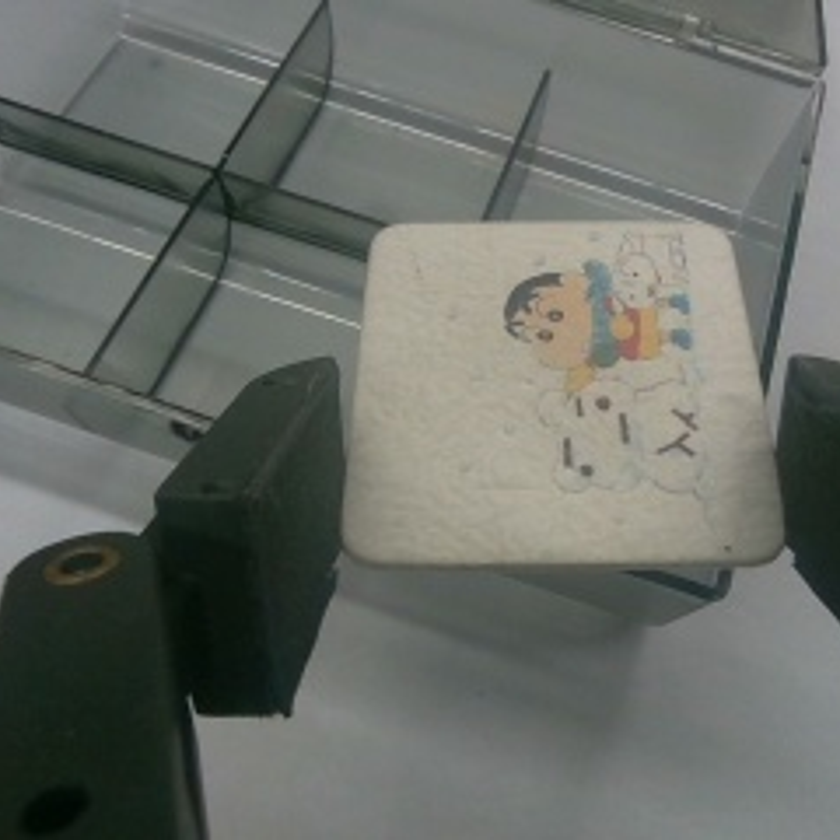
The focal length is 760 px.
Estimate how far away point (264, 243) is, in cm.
18.2
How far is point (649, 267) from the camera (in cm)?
10.3
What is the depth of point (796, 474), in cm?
8.9
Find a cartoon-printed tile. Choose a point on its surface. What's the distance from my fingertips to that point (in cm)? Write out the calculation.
Where the fingertips would meet: pixel (566, 463), depth ≈ 11.2 cm
Cartoon-printed tile: pixel (561, 446), depth ≈ 9.1 cm
Ahead = object depth - fingertip depth = 9.1 - 11.2 = -2.1 cm
Right of the fingertips ≈ -0.2 cm
Down from the fingertips ≈ -0.3 cm
Distance = √(ahead² + right² + down²) = √((-2.1)² + (-0.2)² + (-0.3)²) = 2.1 cm
